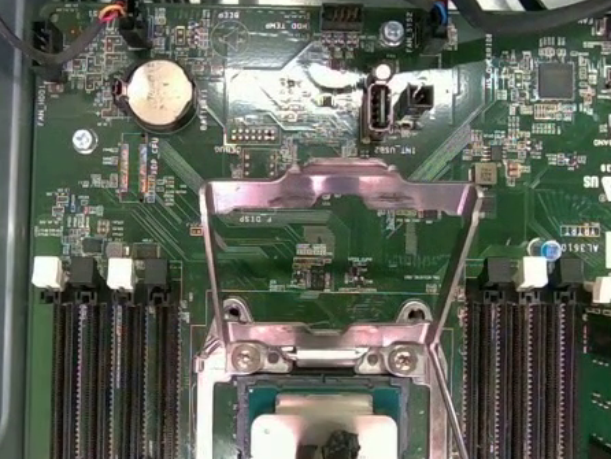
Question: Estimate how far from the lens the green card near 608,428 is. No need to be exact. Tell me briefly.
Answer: The distance from the camera to the green card near 608,428 is 15 centimeters.

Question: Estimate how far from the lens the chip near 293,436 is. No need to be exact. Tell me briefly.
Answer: The distance from the camera to the chip near 293,436 is 16 centimeters.

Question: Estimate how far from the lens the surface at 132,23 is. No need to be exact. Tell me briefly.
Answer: The distance from the camera to the surface at 132,23 is 16 centimeters.

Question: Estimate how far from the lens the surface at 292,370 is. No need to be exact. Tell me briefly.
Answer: The distance from the camera to the surface at 292,370 is 16 centimeters.

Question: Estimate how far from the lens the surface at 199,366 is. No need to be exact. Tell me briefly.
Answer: The distance from the camera to the surface at 199,366 is 16 centimeters.

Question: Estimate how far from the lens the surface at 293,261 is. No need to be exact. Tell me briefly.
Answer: The distance from the camera to the surface at 293,261 is 17 centimeters.

